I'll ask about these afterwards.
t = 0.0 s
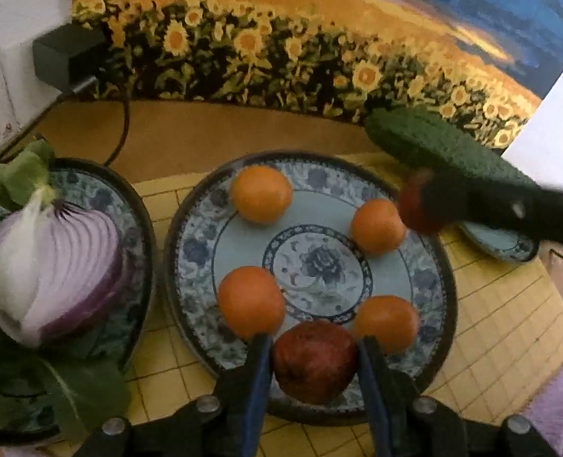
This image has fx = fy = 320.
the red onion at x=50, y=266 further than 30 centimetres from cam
No

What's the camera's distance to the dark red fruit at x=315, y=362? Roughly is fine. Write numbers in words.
Ten centimetres

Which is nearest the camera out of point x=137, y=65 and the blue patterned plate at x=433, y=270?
The blue patterned plate at x=433, y=270

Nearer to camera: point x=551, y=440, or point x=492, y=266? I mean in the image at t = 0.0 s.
Point x=551, y=440

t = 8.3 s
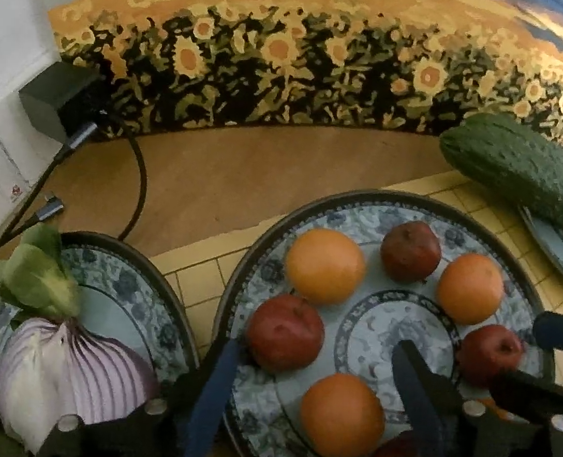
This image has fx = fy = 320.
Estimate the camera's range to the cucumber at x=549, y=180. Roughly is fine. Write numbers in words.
Fifteen centimetres

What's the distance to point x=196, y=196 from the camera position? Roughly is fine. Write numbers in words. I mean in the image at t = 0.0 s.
Eighteen centimetres

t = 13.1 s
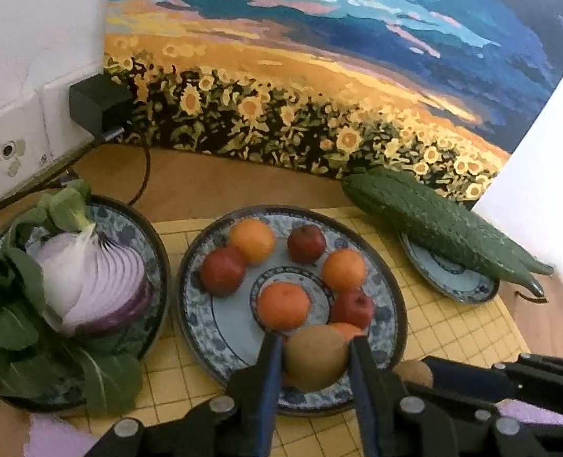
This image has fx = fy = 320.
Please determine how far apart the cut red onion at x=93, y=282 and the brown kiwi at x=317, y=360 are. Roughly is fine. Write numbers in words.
Thirteen centimetres

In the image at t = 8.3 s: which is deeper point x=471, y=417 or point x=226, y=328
Point x=226, y=328

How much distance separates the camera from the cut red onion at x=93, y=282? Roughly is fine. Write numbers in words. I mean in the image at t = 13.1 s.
Sixteen centimetres

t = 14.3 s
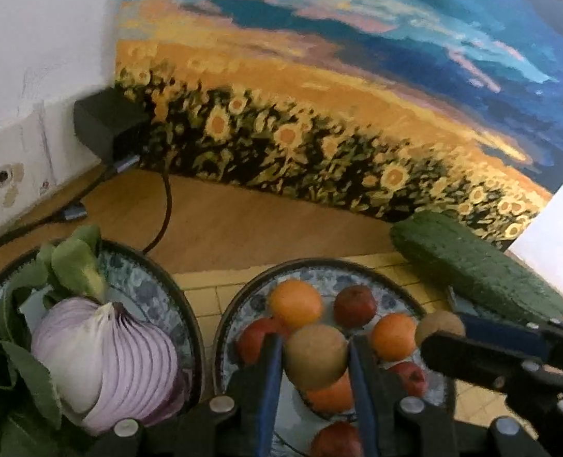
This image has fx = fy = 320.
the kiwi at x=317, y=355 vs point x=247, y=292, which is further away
Point x=247, y=292

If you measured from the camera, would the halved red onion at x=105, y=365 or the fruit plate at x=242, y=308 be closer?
The halved red onion

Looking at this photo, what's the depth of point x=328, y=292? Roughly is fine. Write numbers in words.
Twenty-four centimetres

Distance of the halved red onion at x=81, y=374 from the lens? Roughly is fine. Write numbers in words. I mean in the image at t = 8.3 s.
Nine centimetres

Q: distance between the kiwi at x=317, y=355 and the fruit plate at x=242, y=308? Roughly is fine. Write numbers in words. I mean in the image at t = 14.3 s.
Ten centimetres

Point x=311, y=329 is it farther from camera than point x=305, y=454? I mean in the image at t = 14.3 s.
No

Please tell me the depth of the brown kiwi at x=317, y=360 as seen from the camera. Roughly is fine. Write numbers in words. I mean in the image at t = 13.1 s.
Eleven centimetres

